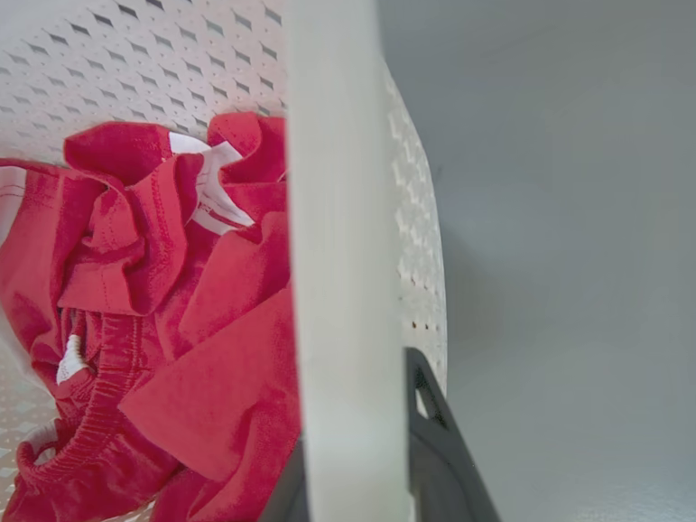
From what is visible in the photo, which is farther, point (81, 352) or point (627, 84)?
point (81, 352)

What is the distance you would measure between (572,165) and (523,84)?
0.043m

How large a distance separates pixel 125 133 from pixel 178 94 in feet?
0.151

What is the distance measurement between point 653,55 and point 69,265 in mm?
285

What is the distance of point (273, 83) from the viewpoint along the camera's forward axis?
0.604ft

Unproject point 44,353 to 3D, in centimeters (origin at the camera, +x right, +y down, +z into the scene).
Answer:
(-17.5, 5.4, 25.8)

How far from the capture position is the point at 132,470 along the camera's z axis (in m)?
0.221

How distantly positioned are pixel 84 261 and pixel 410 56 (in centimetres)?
19.4

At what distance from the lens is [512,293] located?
191mm

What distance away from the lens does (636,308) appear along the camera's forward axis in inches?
6.65

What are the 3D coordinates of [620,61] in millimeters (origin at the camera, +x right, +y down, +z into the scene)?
(112, -81, 178)

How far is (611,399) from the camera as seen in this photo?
16.9cm

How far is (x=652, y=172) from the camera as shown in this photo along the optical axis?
0.170 metres

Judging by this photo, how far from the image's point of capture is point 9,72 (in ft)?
0.620

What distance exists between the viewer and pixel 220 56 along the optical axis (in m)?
0.171

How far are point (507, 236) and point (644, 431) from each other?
0.312 ft

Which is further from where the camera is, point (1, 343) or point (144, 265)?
point (1, 343)

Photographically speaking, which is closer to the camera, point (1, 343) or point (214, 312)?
point (214, 312)

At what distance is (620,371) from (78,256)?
261 mm

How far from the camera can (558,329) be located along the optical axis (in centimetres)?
18.1

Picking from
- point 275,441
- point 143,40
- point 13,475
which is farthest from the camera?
point 13,475

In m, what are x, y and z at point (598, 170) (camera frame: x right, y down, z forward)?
(0.104, -0.037, 0.179)

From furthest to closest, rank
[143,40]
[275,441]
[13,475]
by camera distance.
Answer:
[13,475], [143,40], [275,441]
